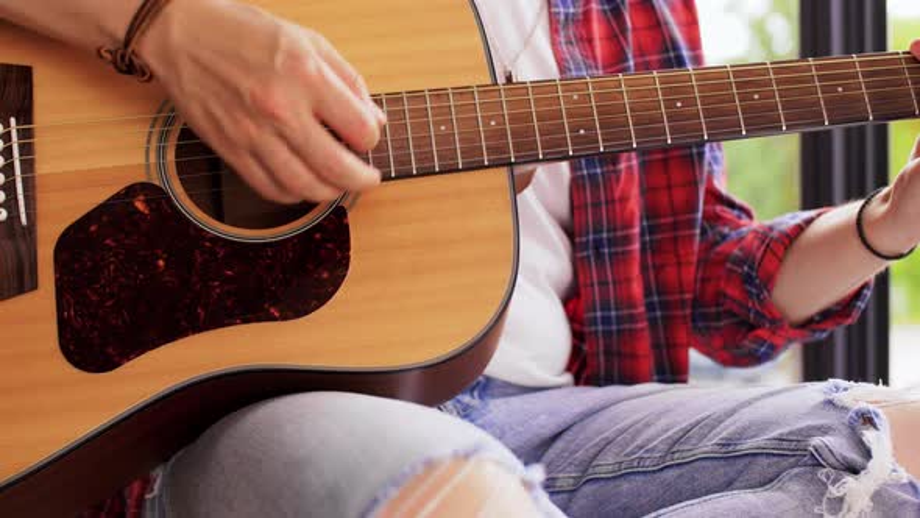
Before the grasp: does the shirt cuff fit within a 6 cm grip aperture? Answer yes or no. no
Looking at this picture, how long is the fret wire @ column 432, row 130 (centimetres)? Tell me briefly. 5.4 cm end to end.
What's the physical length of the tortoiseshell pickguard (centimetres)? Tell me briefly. Around 18.5 cm long.
